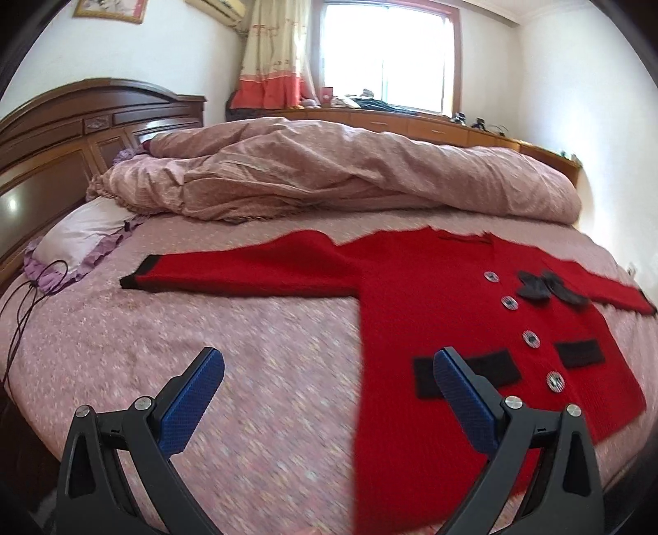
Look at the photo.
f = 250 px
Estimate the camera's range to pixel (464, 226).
Approximately 52.9 centimetres.
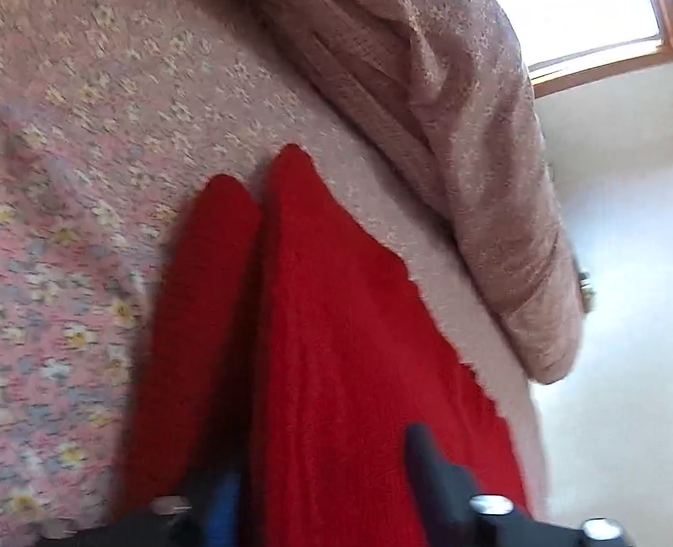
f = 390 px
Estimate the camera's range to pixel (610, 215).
Approximately 219.8 centimetres.
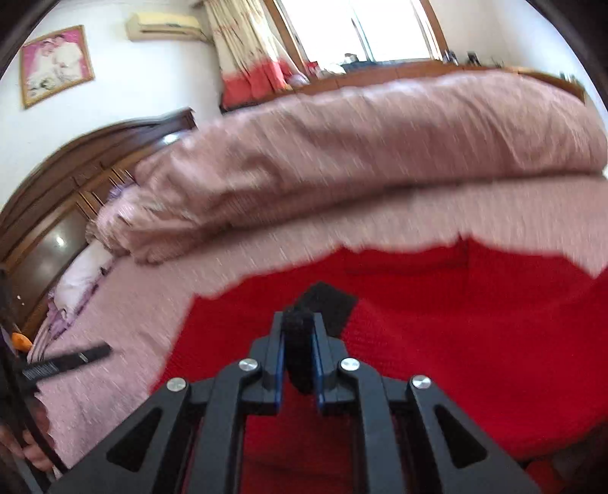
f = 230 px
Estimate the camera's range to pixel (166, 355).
Approximately 23.9 centimetres.
